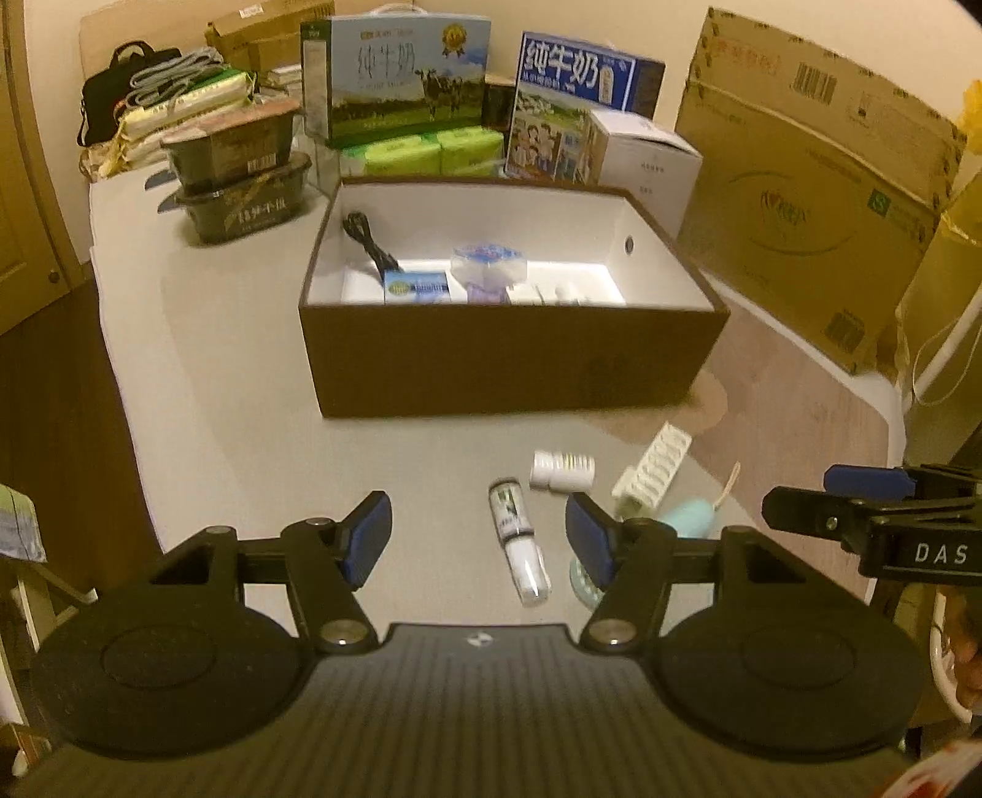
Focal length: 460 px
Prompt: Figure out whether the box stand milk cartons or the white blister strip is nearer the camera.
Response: white blister strip

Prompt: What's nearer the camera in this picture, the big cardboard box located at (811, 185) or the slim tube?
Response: slim tube

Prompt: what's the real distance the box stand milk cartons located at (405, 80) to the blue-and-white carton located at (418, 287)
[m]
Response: 0.375

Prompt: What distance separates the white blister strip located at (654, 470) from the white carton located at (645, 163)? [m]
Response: 0.390

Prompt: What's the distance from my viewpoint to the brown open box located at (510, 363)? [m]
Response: 0.352

